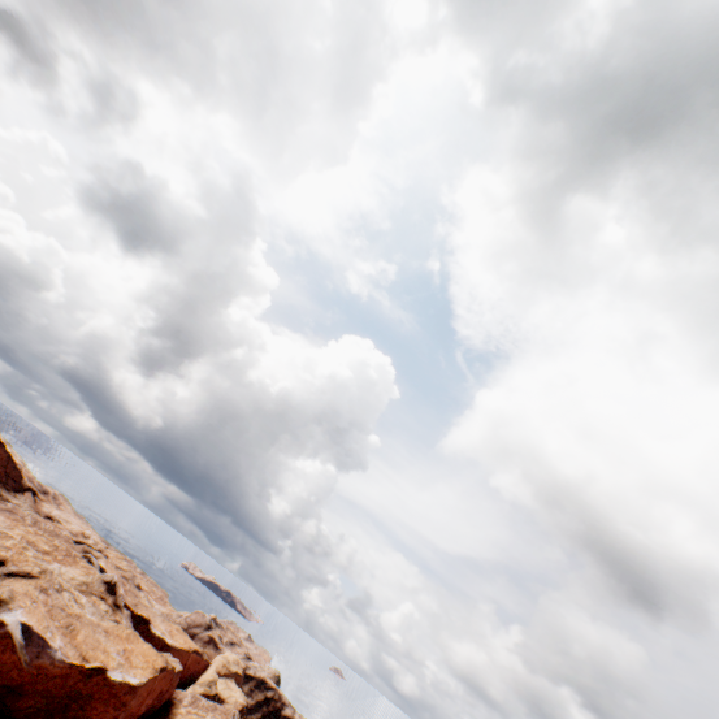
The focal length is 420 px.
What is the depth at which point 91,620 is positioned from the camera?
45470 mm

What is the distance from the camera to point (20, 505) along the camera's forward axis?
236ft

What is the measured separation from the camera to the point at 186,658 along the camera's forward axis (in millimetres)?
69917

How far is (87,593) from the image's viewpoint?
182 feet

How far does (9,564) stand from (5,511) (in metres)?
20.2

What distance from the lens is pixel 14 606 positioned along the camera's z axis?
34763 mm

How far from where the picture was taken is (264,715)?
78.4 m

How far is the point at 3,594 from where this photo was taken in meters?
34.8

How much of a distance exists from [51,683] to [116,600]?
81.9 feet

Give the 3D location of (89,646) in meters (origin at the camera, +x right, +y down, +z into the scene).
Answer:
(-25.65, 27.33, 41.16)

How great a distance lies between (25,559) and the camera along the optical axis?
4378 cm

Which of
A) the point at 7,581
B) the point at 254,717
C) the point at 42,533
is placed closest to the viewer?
the point at 7,581

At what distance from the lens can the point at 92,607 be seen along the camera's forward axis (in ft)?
162

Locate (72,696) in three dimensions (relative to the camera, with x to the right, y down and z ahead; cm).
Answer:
(-2483, 2919, 3763)

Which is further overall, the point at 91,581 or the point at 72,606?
the point at 91,581

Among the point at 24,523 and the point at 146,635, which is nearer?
the point at 24,523

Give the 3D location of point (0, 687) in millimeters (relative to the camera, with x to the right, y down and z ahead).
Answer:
(-27447, 25109, 33454)

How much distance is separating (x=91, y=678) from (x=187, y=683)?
42415 millimetres

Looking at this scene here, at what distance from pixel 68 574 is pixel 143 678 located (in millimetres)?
22698

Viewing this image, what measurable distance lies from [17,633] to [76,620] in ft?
40.6

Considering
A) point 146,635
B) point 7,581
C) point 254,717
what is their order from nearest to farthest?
point 7,581 → point 146,635 → point 254,717

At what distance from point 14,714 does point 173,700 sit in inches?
1149

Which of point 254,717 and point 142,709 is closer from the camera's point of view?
point 142,709
